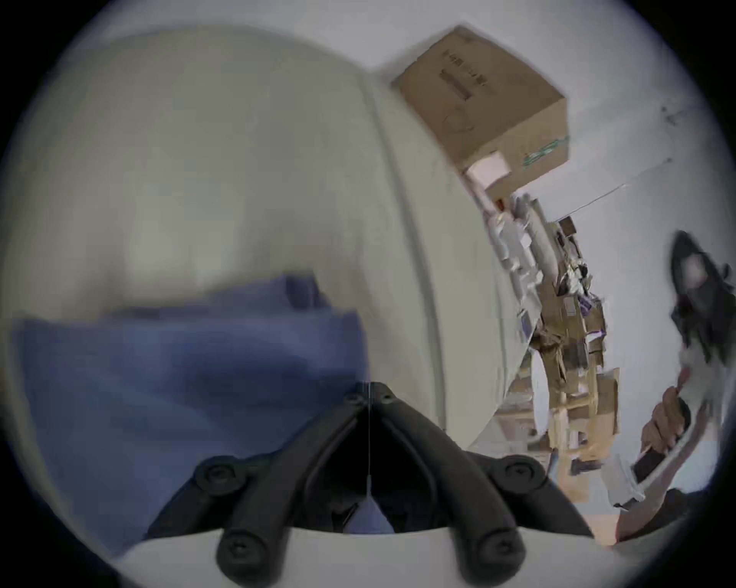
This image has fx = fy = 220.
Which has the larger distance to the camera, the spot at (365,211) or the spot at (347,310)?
spot at (365,211)
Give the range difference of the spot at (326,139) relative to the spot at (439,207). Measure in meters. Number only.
-0.146
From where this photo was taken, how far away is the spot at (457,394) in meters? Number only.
0.228
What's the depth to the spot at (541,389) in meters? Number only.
0.537
